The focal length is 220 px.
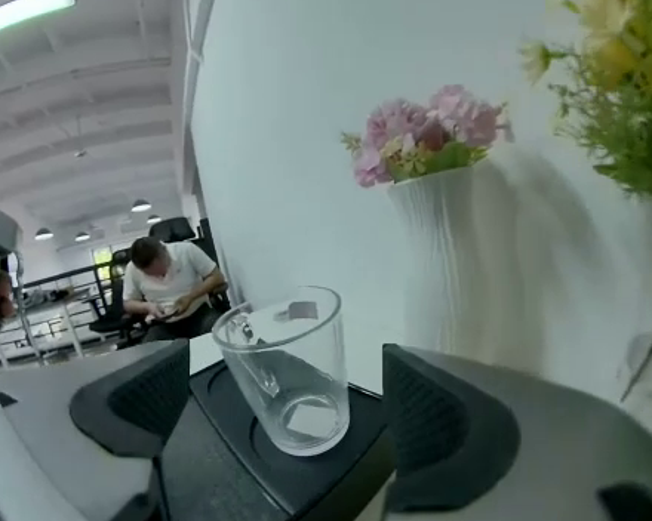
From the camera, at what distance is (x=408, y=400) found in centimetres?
7.5

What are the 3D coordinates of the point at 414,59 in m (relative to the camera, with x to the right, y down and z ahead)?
(0.103, -0.205, 0.180)

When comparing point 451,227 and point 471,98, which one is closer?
point 471,98

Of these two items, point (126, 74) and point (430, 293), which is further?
point (126, 74)

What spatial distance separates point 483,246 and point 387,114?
0.135m

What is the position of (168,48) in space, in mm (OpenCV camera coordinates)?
(-1717, -2415, 1461)

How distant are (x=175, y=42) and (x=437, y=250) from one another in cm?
287.9

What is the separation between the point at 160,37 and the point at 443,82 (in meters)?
3.136

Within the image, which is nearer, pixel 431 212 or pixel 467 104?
pixel 467 104

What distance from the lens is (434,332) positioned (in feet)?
0.696

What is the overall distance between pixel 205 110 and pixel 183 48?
108.8 centimetres

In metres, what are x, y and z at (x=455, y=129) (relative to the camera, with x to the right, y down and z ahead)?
(0.089, -0.083, 0.127)

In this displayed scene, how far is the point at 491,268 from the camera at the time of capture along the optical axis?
0.181 metres

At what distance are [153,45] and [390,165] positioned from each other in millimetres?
3190

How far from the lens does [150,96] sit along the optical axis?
2.233 m

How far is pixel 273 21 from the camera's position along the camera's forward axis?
0.320 metres

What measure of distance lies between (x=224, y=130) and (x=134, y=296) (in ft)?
3.527

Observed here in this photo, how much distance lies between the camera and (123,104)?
2.061 metres

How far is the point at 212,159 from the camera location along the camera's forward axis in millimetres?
1053

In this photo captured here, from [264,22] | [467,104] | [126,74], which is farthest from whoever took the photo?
[126,74]

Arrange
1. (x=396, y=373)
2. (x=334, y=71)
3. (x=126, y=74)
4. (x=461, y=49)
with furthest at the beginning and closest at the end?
(x=126, y=74)
(x=334, y=71)
(x=461, y=49)
(x=396, y=373)

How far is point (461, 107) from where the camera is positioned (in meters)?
0.117

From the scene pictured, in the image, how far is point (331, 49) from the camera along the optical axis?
0.831 feet
